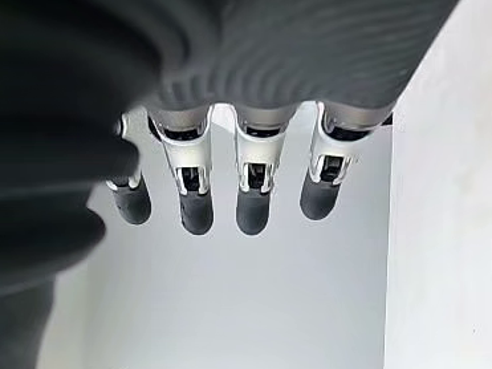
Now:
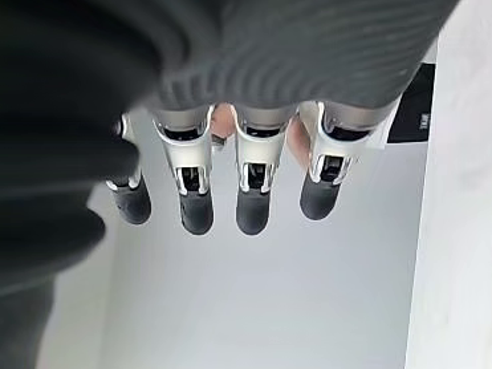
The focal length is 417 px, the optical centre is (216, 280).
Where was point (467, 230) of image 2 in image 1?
[434, 206]
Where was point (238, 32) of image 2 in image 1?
on the gripper
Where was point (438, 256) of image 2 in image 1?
[409, 235]
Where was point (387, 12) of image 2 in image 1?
on the gripper
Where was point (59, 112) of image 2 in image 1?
on the gripper
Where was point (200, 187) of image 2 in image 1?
on the gripper
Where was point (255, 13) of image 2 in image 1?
on the gripper
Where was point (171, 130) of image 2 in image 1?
on the gripper
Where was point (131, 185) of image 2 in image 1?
on the gripper
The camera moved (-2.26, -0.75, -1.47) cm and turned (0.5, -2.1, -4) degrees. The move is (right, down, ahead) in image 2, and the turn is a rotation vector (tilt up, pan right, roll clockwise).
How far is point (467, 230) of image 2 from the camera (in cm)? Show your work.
Same point in image 1: (434, 206)
Lens distortion: small
Without the rotation = (434, 206) rotated by (-0.5, 2.1, 4) degrees = (458, 224)
Parallax in x = 458 - 467 = -9 px, too small to triangulate
Estimated depth: about 63.6 cm
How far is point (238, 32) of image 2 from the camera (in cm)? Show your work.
Same point in image 1: it moves with the camera, so can't triangulate
Estimated depth: about 6.8 cm
